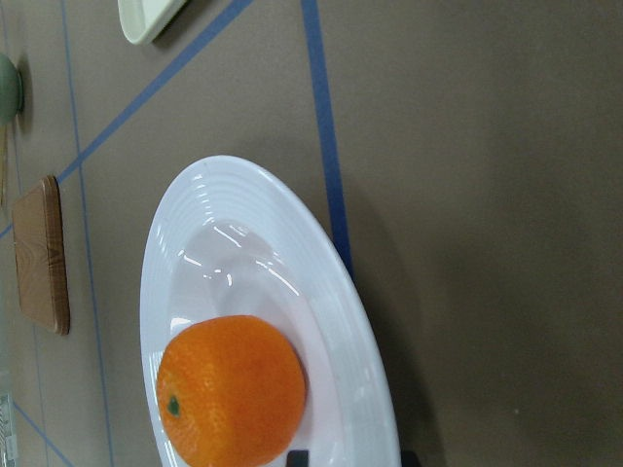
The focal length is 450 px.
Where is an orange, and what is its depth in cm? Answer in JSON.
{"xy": [230, 384], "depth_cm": 17.9}
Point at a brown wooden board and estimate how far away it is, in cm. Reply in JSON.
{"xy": [37, 221], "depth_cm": 64.1}
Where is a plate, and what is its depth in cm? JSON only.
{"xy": [237, 247], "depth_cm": 22.7}
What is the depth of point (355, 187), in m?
0.192
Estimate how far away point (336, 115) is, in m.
0.197
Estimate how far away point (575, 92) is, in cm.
12.6
